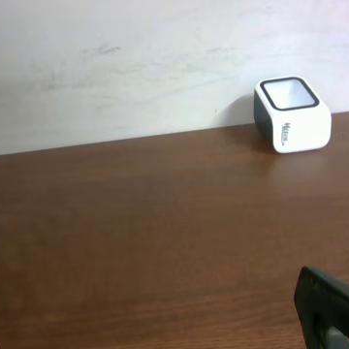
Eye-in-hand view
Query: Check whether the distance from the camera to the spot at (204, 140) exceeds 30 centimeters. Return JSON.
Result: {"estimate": true}
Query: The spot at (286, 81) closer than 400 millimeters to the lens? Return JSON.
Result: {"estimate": false}
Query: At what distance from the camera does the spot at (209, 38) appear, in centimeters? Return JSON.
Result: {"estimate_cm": 55.3}
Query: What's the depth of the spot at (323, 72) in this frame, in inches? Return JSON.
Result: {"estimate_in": 23.8}
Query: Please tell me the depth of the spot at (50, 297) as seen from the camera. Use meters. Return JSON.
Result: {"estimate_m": 0.300}
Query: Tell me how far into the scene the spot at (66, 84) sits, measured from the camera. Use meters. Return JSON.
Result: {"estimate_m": 0.565}
